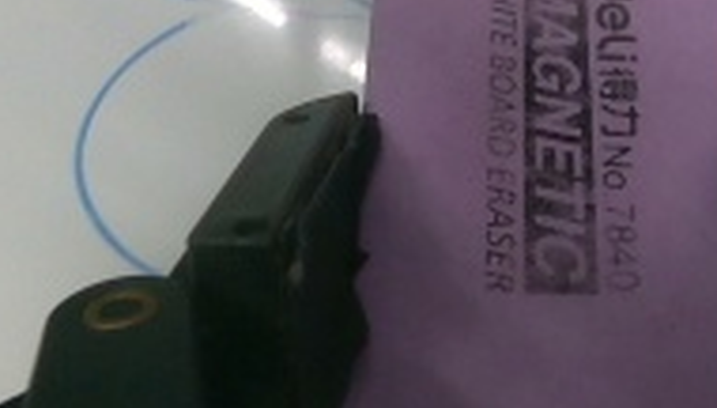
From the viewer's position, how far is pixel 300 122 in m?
0.092

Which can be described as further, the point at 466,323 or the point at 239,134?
the point at 239,134

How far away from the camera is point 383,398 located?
8.2cm

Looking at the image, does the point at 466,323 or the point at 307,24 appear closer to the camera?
the point at 466,323

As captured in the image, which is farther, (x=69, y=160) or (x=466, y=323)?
(x=69, y=160)

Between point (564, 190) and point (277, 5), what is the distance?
7.7 centimetres

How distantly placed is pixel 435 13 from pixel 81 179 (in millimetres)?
70

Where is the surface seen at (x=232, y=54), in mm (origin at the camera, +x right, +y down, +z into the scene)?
(-21, -26, 143)

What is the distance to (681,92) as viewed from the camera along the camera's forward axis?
8.8cm

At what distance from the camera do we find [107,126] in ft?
0.461

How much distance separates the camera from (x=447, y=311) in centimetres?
8.4

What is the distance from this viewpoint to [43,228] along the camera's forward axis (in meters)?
0.135

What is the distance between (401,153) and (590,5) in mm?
28

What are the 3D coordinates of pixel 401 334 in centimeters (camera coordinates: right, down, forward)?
(0.5, 1.3, 8.4)

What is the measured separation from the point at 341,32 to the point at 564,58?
0.060 m

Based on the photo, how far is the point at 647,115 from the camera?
3.43 inches

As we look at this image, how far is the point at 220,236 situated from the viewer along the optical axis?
71 millimetres

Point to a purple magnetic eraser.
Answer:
(556, 47)
